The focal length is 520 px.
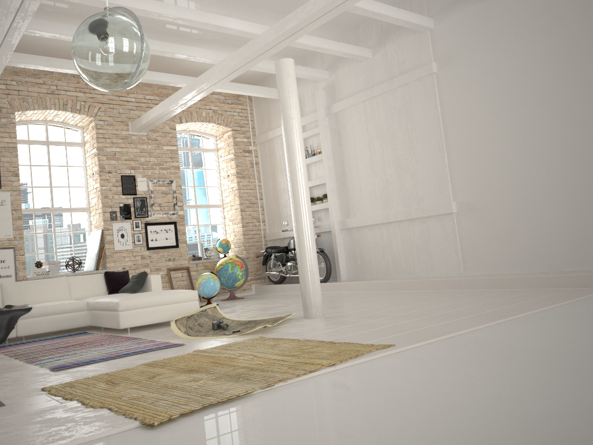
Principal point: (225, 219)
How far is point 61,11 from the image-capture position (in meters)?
7.84

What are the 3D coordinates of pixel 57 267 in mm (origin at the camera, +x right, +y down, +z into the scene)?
(-3049, 861, 9353)

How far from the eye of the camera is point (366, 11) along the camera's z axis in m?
7.37

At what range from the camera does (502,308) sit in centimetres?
520

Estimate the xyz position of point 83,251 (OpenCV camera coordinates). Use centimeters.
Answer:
(-278, 62, 1008)

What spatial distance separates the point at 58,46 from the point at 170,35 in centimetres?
197

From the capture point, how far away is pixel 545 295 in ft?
19.4

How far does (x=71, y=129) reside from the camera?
10.3 m

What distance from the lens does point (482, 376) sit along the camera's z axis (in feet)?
9.30

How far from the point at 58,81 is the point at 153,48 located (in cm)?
254

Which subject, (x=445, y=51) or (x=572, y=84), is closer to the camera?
(x=572, y=84)

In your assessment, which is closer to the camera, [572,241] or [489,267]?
[572,241]

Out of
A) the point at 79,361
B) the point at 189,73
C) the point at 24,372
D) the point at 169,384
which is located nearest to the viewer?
the point at 169,384

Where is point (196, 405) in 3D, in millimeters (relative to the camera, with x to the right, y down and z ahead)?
(-153, 984, 2741)

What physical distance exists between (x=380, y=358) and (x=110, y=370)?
2.03m

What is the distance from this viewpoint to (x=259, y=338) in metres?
4.84

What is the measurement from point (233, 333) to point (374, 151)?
5233 mm

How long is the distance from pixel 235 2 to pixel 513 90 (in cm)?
428

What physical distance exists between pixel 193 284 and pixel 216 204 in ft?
7.53

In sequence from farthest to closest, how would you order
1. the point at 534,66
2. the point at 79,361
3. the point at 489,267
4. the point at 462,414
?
the point at 489,267 → the point at 534,66 → the point at 79,361 → the point at 462,414

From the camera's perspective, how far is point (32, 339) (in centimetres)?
687

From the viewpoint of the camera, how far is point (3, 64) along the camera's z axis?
6459 mm

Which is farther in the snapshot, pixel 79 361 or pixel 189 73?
pixel 189 73
